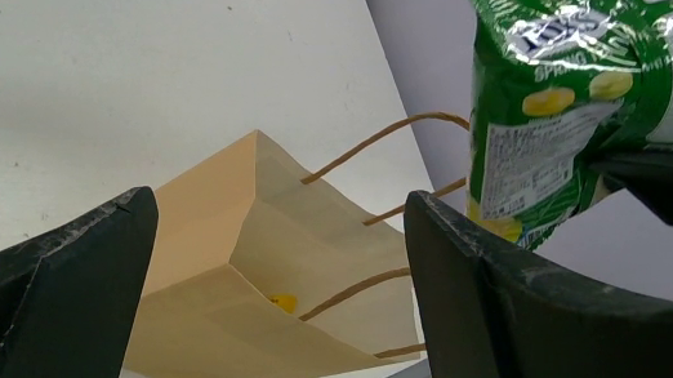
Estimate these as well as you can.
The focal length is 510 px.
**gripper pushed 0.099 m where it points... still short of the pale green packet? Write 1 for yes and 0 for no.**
0

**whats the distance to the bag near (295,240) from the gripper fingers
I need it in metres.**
Looks like 0.193 m.

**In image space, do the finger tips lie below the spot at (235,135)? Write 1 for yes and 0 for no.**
1.

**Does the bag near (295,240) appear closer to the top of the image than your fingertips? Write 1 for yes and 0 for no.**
0.

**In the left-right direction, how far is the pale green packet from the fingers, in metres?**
0.109 m right, approximately.

